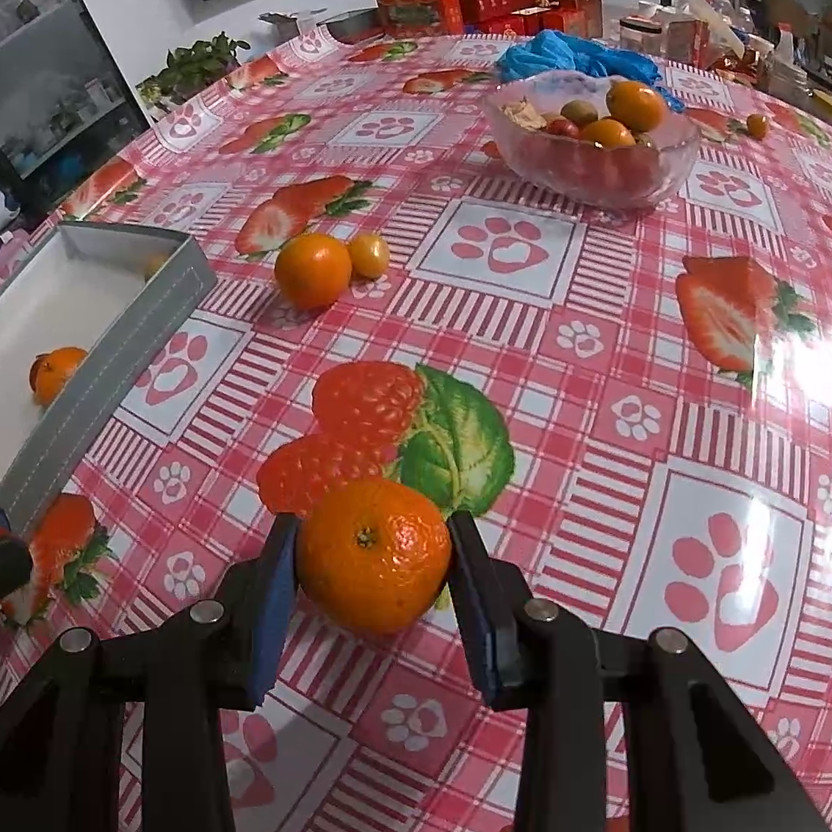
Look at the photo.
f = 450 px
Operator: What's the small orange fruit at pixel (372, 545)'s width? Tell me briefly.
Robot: Looks like 3.6 cm.
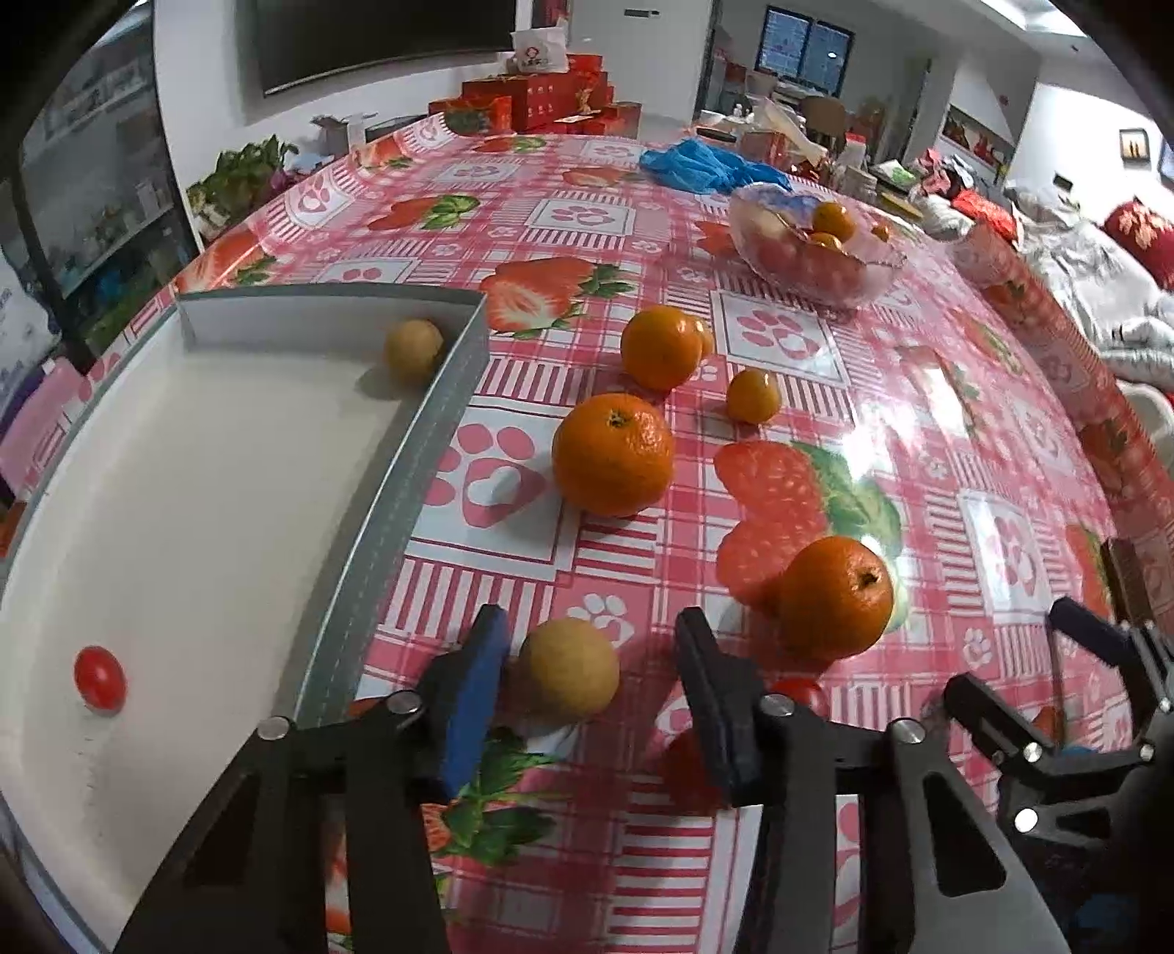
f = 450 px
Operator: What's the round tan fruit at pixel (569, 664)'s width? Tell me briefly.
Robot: Looks like 2.3 cm.
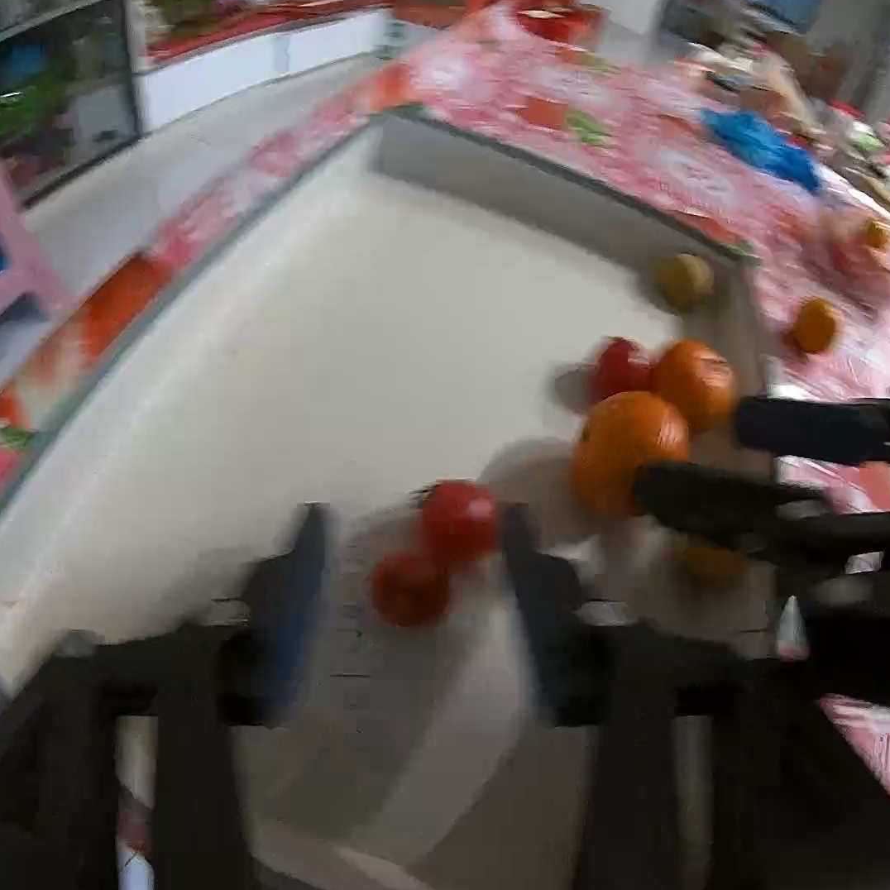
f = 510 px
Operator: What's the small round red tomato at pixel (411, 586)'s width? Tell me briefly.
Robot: Looks like 2.0 cm.
